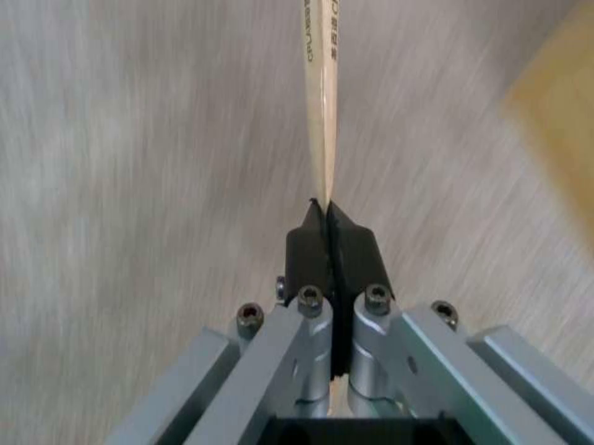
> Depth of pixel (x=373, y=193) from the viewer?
32.8 centimetres
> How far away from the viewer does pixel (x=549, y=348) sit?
35.3 centimetres
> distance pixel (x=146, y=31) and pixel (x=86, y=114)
8.4 centimetres
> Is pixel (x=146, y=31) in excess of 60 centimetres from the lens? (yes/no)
no
